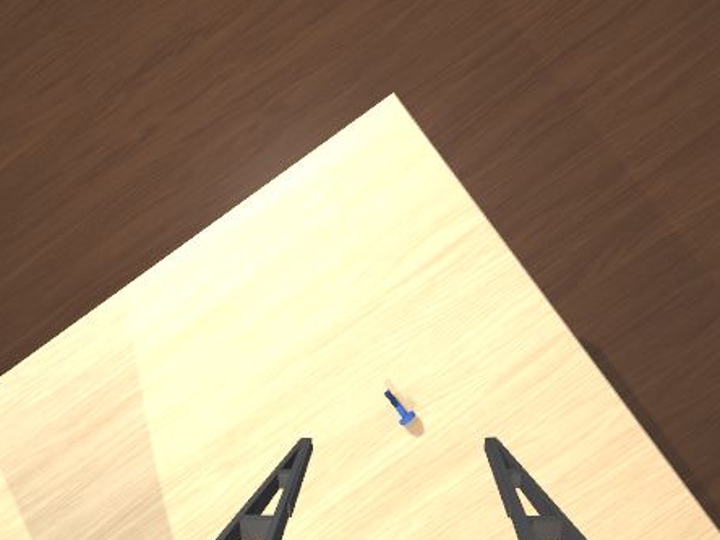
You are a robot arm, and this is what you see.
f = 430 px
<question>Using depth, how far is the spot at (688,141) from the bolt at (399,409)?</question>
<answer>Approx. 1074 mm</answer>
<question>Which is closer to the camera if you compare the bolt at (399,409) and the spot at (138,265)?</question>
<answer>The bolt at (399,409)</answer>
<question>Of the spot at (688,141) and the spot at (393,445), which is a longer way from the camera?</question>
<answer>The spot at (688,141)</answer>
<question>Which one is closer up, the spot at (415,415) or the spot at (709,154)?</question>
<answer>The spot at (415,415)</answer>
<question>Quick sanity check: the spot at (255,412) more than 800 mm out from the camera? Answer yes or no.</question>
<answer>No</answer>
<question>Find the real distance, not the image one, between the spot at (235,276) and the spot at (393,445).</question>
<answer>Approx. 195 mm</answer>
